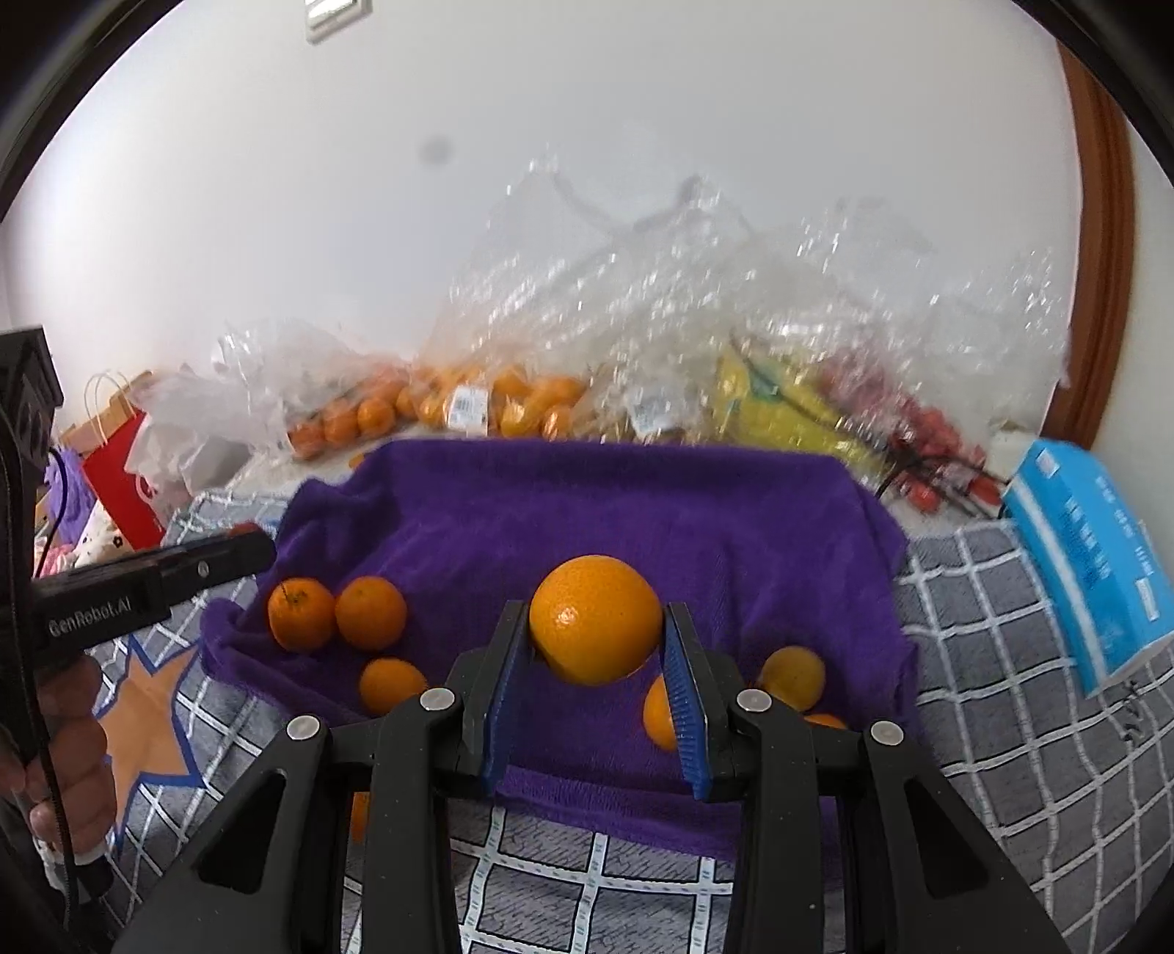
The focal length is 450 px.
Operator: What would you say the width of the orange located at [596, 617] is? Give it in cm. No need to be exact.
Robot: 3 cm
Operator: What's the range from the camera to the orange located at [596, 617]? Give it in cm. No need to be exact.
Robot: 10 cm
